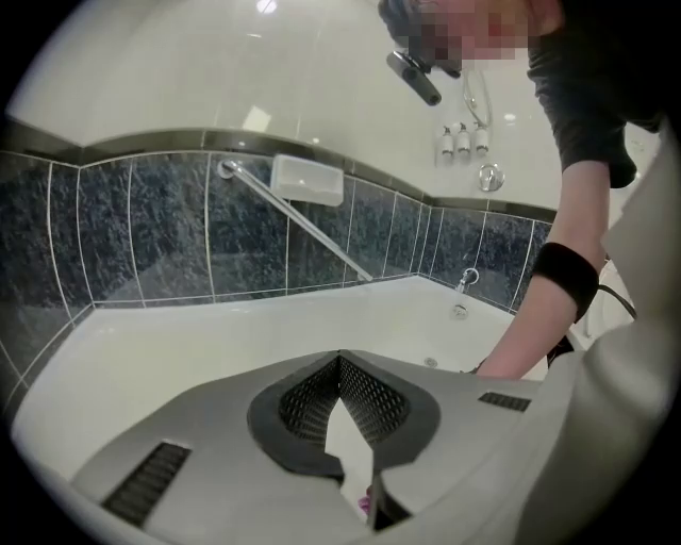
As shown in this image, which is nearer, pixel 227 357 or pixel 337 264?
pixel 227 357

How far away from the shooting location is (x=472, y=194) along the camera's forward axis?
1.983ft

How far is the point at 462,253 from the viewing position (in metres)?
0.694

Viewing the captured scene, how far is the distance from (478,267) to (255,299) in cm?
96.9

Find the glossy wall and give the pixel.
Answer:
(161, 76)

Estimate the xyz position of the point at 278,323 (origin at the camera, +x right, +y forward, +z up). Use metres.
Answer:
(-0.165, 0.436, -0.157)

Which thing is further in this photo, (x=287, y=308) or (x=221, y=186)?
(x=287, y=308)

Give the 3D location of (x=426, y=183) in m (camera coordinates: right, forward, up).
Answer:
(0.495, 0.742, 0.466)

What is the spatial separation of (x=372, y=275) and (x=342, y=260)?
0.196 meters

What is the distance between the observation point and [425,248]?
0.889 metres

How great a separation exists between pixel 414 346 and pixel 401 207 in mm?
604

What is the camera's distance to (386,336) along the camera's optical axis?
1.692 feet

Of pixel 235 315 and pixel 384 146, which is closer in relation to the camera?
pixel 235 315

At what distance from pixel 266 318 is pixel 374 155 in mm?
691

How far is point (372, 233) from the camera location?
649 millimetres

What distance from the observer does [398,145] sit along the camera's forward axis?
0.577 metres

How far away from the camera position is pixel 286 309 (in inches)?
19.49

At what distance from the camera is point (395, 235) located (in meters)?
0.724
